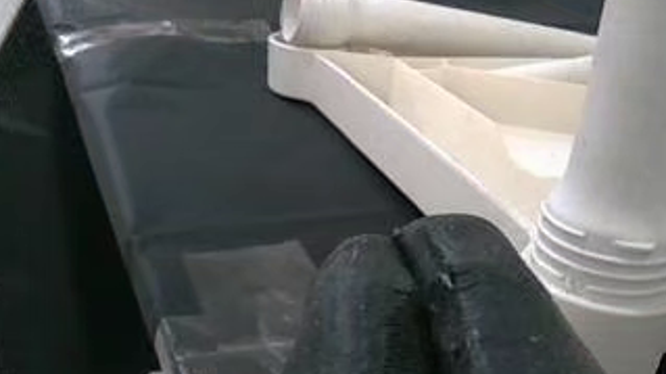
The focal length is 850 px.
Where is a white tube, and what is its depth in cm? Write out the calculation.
Location: (324, 11)
Endpoints: (282, 5), (540, 56)
Span in the image = sqrt((540 - 282)^2 + (56 - 5)^2) = 263 px
Physical span ≈ 18.2 cm
Distance from the camera = focal length * physical span / span in the image = 850 * 18.2 / 263 = 58.8 cm
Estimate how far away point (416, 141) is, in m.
0.437
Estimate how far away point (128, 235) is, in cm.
40.2
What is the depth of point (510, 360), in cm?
7.1
